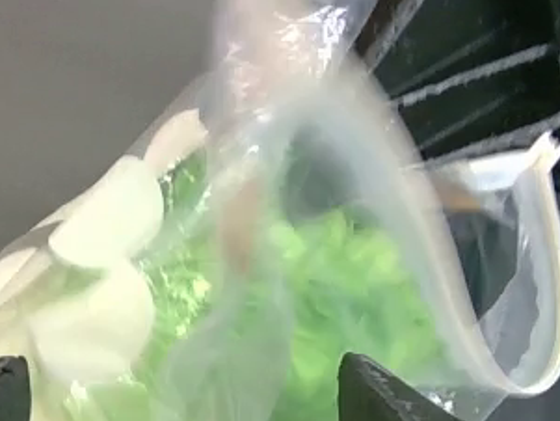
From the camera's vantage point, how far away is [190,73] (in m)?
0.417

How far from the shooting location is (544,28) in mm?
191

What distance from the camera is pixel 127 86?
0.404 meters

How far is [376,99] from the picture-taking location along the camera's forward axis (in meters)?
0.193

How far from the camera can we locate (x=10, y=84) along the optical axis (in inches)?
15.28

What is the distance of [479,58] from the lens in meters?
0.199

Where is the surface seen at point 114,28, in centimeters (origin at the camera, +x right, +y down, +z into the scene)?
(-9.5, -10.4, 41.8)

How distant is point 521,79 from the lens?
208mm

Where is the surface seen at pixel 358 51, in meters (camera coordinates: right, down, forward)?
(0.018, -0.039, 0.187)

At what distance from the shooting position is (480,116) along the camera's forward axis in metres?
0.212

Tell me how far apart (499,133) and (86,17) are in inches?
11.09

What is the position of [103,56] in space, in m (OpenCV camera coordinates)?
(-0.100, -0.086, 0.408)

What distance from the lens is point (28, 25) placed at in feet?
1.333
